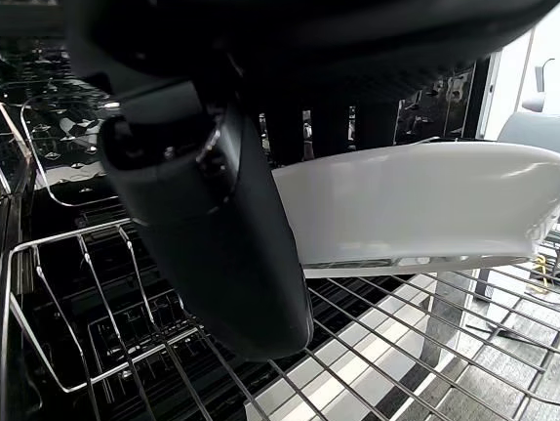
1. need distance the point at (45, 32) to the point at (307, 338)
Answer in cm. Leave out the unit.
16.5
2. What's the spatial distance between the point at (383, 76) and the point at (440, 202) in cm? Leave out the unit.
5.3
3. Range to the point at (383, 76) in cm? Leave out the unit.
6.1
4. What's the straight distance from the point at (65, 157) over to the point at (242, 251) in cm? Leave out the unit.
40.7
